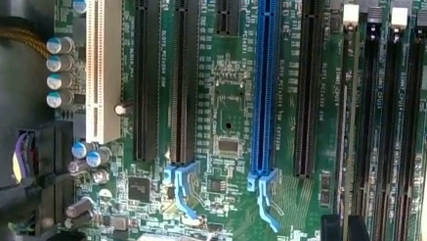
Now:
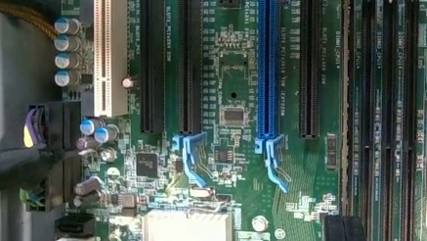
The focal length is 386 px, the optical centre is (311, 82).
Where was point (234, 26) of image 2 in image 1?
[232, 56]
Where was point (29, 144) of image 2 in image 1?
[18, 177]
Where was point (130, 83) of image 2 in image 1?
[123, 110]
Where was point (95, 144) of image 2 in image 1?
[87, 167]
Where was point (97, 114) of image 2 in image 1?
[88, 140]
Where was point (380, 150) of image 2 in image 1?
[375, 191]
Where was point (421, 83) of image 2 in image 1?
[421, 127]
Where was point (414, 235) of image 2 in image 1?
out of view
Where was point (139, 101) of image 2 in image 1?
[132, 126]
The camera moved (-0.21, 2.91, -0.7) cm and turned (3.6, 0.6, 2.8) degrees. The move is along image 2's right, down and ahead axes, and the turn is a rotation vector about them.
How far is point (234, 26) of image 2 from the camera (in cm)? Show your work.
Same point in image 1: (232, 56)
Lens distortion: small
Corrected for the turn = (232, 56) rotated by (-3.6, -0.6, -2.8) degrees = (227, 84)
Parallax in y = 84 - 26 = 58 px
Pixels from centre = 84 - 82 = 2 px
Depth = (focal length * move down - pixels from centre * move ahead) / parallax = (386 * 2.91 - 2 * (-0.7)) / 58 = (1123.26 - (-1.4)) / 58 = 1124.66 / 58 = 19.4 cm
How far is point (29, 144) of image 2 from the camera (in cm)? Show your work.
Same point in image 1: (18, 177)
Lens distortion: too large to triangulate
Depth by eye ~ 16.9 cm
